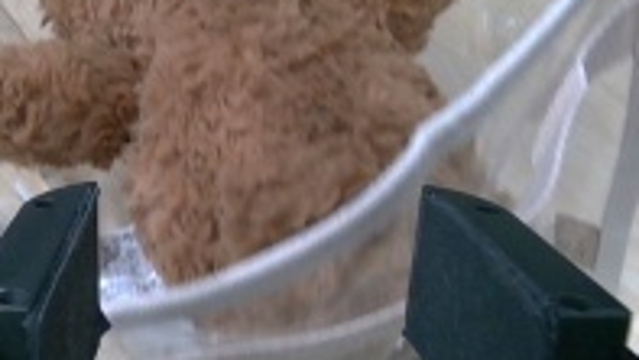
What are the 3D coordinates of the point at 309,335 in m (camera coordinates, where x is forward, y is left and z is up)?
(0.177, 0.003, -0.039)

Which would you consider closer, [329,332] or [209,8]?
[329,332]

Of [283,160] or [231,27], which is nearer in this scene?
[283,160]

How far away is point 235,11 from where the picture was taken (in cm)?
23.3

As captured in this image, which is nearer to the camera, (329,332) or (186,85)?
(329,332)

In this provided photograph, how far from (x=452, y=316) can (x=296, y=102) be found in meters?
0.127

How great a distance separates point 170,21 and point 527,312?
0.193m

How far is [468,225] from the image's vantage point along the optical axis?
0.094 meters

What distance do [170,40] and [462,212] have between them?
16.4 cm

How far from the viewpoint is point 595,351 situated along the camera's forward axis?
0.077m

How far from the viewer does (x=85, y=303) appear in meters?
0.087

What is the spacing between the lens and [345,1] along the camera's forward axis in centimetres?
23.5

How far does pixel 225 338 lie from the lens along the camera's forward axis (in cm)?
16.9

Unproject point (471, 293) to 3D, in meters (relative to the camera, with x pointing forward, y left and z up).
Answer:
(0.091, -0.018, -0.014)

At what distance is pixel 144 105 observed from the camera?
0.234 meters

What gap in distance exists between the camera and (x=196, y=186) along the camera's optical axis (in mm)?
211

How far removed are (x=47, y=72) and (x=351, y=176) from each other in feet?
0.350

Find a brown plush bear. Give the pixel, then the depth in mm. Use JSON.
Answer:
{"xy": [264, 72], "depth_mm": 216}
